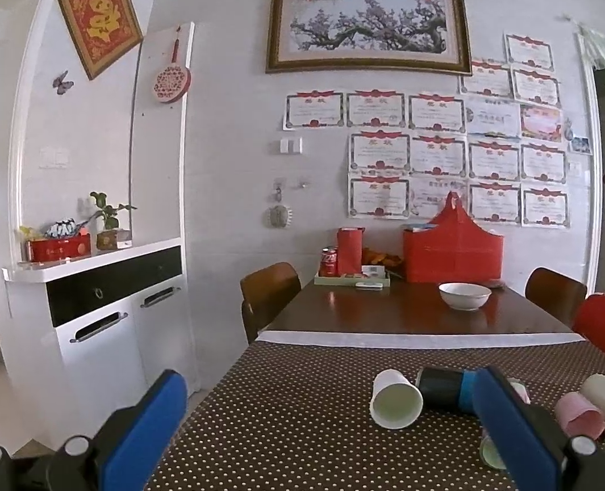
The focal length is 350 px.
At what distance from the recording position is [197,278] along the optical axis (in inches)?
70.07

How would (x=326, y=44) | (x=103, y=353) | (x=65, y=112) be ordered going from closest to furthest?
(x=103, y=353), (x=65, y=112), (x=326, y=44)

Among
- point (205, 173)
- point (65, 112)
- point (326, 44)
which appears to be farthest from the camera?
point (205, 173)

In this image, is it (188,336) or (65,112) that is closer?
(65,112)

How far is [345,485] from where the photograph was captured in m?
0.328

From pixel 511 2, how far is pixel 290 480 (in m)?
2.161

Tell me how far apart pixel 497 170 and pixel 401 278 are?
700 millimetres

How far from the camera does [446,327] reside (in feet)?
2.761

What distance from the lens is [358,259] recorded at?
1.453 metres

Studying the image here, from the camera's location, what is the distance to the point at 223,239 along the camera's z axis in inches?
67.92

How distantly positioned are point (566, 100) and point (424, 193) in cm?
96.1

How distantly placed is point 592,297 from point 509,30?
138.6cm

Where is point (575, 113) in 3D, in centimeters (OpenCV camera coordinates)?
(136.5, -71.8, 128.7)

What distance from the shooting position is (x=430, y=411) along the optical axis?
18.37 inches

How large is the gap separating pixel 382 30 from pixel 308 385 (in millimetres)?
1601

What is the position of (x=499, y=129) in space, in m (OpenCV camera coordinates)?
(0.914, -0.570, 1.397)

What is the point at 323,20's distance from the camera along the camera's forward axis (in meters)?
1.487

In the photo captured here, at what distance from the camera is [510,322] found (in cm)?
84.1

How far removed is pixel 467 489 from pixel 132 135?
2053 millimetres

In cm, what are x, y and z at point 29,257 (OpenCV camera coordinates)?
(-101.8, 2.0, 100.7)

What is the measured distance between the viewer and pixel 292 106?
62.33 inches

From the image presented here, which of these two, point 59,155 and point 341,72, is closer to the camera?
point 59,155

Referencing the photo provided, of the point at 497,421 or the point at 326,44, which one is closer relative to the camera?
the point at 497,421
